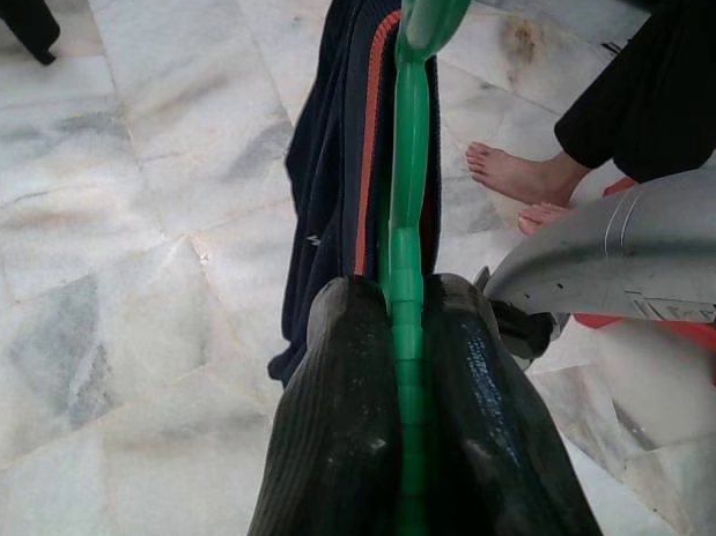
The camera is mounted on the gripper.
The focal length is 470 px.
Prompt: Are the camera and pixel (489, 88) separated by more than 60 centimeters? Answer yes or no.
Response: Yes.

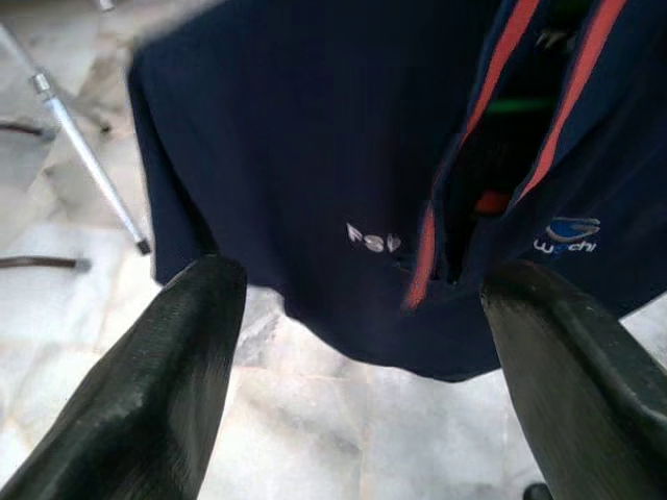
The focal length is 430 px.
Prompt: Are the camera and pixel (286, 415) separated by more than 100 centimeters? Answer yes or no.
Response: No.

